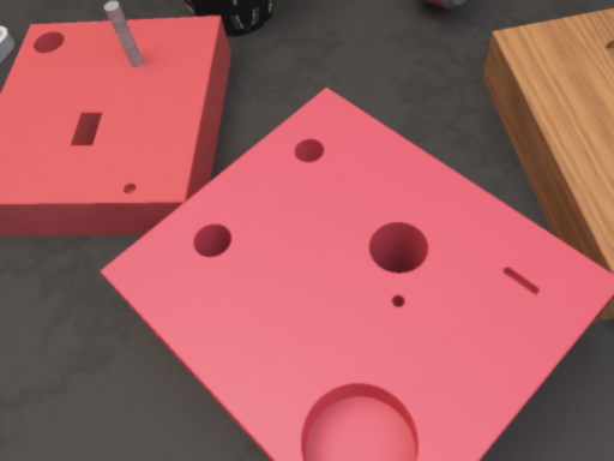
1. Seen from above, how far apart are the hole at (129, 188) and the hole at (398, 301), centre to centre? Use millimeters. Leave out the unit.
165
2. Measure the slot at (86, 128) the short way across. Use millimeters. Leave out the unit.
14
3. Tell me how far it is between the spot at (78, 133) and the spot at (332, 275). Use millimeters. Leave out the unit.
198
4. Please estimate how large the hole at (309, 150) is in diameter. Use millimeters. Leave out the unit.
15
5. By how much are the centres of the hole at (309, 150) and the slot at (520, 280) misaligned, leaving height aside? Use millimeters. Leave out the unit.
119
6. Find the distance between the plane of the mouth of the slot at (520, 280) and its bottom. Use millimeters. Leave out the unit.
7
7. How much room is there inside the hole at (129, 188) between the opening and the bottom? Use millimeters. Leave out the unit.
6
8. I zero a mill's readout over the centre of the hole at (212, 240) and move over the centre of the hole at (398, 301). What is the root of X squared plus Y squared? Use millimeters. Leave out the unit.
90
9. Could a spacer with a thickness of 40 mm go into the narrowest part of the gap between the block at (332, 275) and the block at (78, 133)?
no
